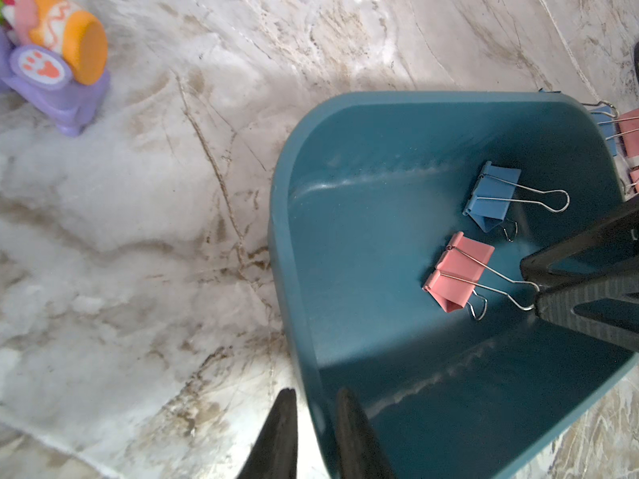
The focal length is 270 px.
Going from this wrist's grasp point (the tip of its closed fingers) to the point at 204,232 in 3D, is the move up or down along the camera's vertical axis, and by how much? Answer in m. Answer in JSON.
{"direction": "up", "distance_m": 0.056}

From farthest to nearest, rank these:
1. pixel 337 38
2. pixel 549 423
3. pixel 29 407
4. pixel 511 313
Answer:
pixel 511 313 → pixel 337 38 → pixel 549 423 → pixel 29 407

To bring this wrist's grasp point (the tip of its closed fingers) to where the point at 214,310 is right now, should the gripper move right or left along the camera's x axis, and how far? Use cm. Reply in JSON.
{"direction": "left", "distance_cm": 5.4}

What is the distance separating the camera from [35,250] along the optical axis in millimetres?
115

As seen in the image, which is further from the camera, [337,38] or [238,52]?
[337,38]

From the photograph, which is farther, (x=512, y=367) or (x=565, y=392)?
(x=512, y=367)

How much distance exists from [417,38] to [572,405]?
0.843ft

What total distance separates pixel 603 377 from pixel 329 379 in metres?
0.16

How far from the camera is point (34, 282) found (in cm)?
11.3

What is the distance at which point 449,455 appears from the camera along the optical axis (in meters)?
0.12

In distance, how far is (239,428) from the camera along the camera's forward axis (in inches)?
5.31

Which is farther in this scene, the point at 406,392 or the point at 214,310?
the point at 406,392

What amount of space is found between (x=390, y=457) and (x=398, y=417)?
0.03 meters

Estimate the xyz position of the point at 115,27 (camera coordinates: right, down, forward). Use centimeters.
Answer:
(-10.4, -10.1, 14.0)

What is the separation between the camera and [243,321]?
0.14 metres

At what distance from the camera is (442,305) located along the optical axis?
18.7cm

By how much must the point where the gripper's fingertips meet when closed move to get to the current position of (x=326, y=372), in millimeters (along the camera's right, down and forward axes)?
(4, 17, 56)

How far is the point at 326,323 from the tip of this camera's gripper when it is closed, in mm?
62

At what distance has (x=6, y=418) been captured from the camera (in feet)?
0.34

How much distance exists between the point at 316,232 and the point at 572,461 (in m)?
0.30

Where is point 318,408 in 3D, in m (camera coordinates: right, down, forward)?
(0.000, 0.051, 0.086)

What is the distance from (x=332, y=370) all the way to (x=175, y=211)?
117 millimetres

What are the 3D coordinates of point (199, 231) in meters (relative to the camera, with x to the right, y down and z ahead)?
(-0.063, -0.004, 0.141)

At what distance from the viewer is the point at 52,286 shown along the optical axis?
115mm

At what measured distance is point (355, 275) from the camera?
0.17 meters

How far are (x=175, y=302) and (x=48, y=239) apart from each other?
0.06m

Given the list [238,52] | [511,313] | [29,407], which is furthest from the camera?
[511,313]
